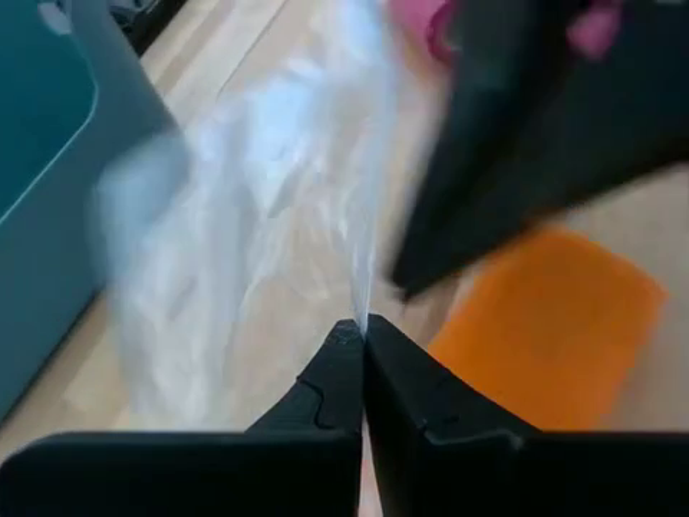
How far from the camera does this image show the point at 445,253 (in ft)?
0.36

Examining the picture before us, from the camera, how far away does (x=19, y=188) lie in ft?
1.16

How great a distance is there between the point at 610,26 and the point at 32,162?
40.5cm

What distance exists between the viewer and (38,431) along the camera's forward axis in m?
0.23

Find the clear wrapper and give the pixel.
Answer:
[257, 216]

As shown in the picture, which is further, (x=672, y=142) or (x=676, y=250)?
(x=676, y=250)

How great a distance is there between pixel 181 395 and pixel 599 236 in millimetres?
192

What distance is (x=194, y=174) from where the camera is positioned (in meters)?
0.29

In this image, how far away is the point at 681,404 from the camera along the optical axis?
0.485 ft

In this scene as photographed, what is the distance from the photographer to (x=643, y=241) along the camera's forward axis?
0.18 m

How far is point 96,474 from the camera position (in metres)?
0.03

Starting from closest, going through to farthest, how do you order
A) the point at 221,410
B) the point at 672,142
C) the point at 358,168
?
the point at 672,142, the point at 221,410, the point at 358,168

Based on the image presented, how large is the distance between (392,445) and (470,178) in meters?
0.06

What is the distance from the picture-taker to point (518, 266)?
0.534 feet

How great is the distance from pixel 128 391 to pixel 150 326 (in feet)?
0.11

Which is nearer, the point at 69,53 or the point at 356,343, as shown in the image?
the point at 356,343

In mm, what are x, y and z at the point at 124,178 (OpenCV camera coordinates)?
(-124, -45, 254)

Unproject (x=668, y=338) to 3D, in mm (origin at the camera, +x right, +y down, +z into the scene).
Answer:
(107, 26, 159)
